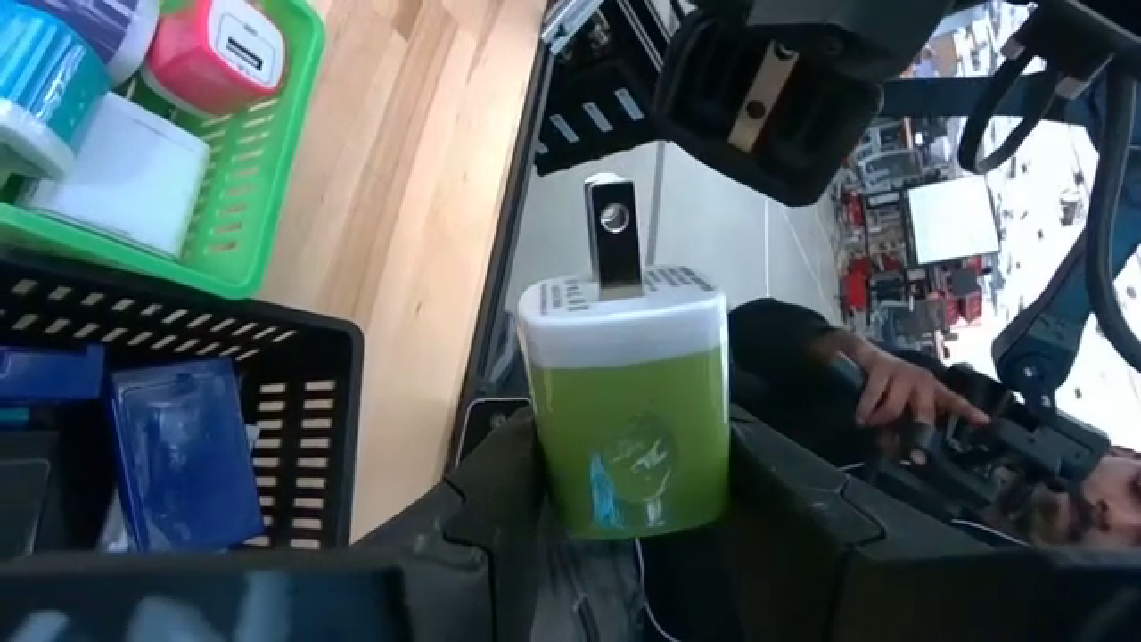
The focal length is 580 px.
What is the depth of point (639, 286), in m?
0.084
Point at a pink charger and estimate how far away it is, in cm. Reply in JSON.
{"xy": [216, 52], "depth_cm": 18.0}
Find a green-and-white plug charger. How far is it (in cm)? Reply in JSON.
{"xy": [624, 419], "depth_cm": 7.9}
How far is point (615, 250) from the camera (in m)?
0.083
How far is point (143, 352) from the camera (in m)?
0.178
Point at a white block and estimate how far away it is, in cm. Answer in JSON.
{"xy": [125, 164], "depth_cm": 17.5}
